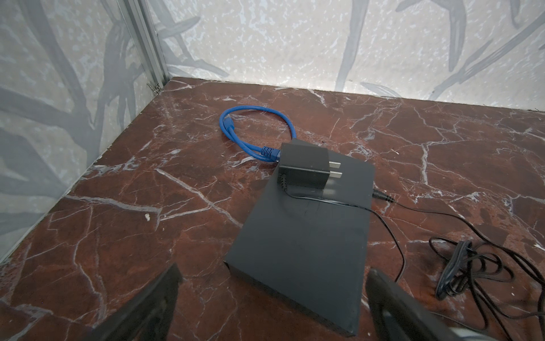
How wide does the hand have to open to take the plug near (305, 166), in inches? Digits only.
1.9
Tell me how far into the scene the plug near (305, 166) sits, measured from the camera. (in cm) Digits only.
18.0
